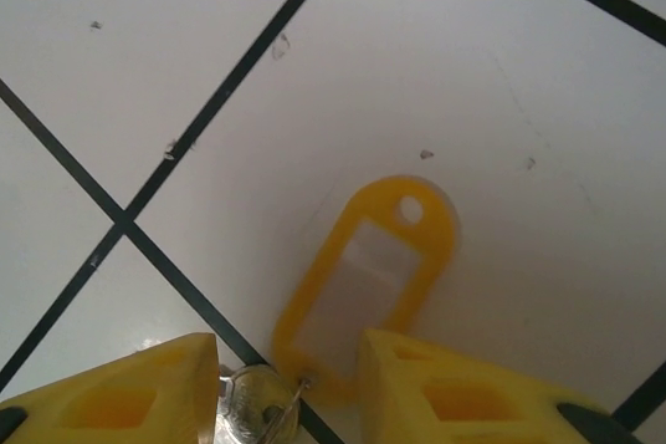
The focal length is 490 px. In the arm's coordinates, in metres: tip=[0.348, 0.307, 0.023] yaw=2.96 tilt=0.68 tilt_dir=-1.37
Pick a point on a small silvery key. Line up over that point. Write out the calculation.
Small silvery key: pixel (255, 413)
Where the gripper would land: (300, 347)
Offset right in the picture ≈ -0.011 m
Offset up in the picture ≈ -0.014 m
Picture right, in the arm's axes = (cos(yaw), sin(yaw)) = (cos(2.96), sin(2.96)) = (-0.984, 0.181)
Picture up, in the arm's axes = (-sin(yaw), cos(yaw)) = (-0.181, -0.984)
Move = offset right × picture right + offset up × picture up = -0.011 × (-0.984, 0.181) + (-0.014) × (-0.181, -0.984) = (0.013, 0.012) m
Target = tip + move = (0.348, 0.307) + (0.013, 0.012) = (0.361, 0.319) m
Length of the move = √(0.013² + 0.012²) = 0.018 m
Lined up before the move (within 0.02 m)? 0.018 < 0.02, so yes
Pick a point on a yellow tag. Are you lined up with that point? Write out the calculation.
Yellow tag: pixel (375, 270)
Where the gripper would land: (300, 347)
Offset right in the picture ≈ 0.017 m
Offset up in the picture ≈ 0.015 m
Picture right, in the arm's axes = (cos(yaw), sin(yaw)) = (cos(2.96), sin(2.96)) = (-0.984, 0.181)
Picture up, in the arm's axes = (-sin(yaw), cos(yaw)) = (-0.181, -0.984)
Move = offset right × picture right + offset up × picture up = 0.017 × (-0.984, 0.181) + 0.015 × (-0.181, -0.984) = (-0.019, -0.012) m
Target = tip + move = (0.348, 0.307) + (-0.019, -0.012) = (0.329, 0.295) m
Length of the move = √((-0.019)² + (-0.012)²) = 0.022 m
Lined up (within 0.02 m)? 0.022 ≥ 0.02, so no
